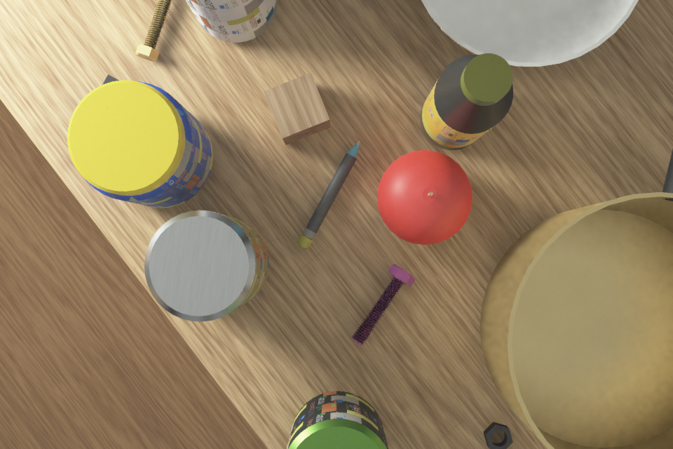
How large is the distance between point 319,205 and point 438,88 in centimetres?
14.7

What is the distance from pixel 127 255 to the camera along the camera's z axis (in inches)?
24.75

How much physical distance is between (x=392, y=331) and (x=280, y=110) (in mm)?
195

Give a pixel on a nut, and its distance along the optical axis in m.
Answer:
(493, 429), 0.614 m

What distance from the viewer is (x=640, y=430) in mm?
620

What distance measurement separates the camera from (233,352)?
24.66 inches

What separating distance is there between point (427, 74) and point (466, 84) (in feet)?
0.514

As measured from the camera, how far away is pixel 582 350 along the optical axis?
0.622 meters

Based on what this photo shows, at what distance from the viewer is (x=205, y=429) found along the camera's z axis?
54.41 inches

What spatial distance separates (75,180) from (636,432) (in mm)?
489

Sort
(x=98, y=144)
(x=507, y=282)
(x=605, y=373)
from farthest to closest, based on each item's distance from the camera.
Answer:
(x=605, y=373) → (x=507, y=282) → (x=98, y=144)

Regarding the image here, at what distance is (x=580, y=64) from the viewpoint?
633mm

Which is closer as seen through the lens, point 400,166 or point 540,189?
point 400,166

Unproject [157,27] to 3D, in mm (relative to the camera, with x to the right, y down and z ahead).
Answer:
(-142, -156, 623)

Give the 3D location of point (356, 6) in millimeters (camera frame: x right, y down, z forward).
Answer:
(16, -176, 635)

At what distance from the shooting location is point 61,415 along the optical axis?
4.536ft

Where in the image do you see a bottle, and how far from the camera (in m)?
[467,100], 0.499 m

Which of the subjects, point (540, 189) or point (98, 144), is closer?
point (98, 144)

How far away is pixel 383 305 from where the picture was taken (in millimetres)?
615
